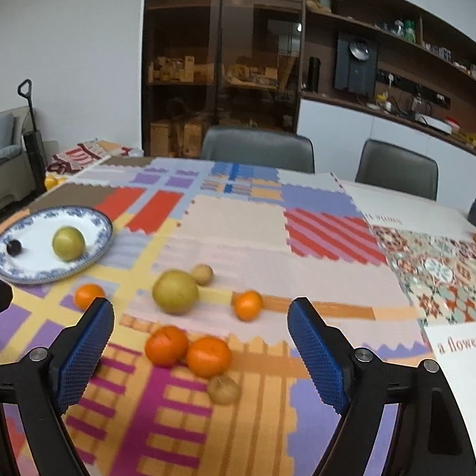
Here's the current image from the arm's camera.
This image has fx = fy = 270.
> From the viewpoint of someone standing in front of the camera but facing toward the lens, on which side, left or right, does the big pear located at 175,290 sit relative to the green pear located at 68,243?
Left.
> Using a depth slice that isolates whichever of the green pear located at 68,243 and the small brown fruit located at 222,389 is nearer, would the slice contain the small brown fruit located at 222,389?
Yes.
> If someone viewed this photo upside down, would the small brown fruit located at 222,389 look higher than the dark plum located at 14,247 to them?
Yes.
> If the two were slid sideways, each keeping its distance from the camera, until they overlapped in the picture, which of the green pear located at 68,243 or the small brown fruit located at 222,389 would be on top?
The small brown fruit.
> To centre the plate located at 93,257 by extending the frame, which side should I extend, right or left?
Left.
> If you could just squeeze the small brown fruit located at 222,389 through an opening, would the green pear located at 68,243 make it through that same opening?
No.
